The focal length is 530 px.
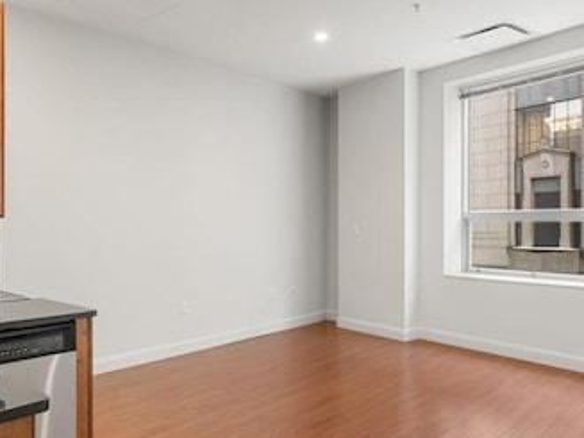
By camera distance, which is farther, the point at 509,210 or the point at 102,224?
the point at 509,210

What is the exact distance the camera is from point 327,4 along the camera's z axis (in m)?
4.10

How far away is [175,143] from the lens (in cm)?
512

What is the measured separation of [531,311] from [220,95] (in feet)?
12.1

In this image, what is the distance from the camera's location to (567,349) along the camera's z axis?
4.65m

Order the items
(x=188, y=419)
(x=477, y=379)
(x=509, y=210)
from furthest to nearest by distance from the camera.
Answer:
(x=509, y=210)
(x=477, y=379)
(x=188, y=419)

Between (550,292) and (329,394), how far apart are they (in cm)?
229

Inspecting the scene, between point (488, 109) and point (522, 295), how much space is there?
6.46 feet

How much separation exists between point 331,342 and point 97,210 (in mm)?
2757

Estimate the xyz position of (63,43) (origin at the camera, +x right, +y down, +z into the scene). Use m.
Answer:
(-1.86, -1.42, 4.27)

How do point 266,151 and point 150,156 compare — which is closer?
point 150,156

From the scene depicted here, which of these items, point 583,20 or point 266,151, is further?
point 266,151

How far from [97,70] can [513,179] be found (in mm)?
4064

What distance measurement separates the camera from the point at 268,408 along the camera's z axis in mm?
3624

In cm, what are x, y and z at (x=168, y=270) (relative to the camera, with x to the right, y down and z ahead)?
(-119, 51, 503)

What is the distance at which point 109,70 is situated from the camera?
4581 mm

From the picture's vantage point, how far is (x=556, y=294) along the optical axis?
475 centimetres

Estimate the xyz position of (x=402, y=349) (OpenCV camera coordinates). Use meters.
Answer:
(1.10, 1.31, 5.30)

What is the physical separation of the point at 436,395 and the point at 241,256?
265 centimetres

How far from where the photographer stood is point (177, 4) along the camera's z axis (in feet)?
13.2

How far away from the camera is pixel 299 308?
6.55 meters

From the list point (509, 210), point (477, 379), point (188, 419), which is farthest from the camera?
point (509, 210)

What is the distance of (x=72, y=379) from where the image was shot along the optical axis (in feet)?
7.92
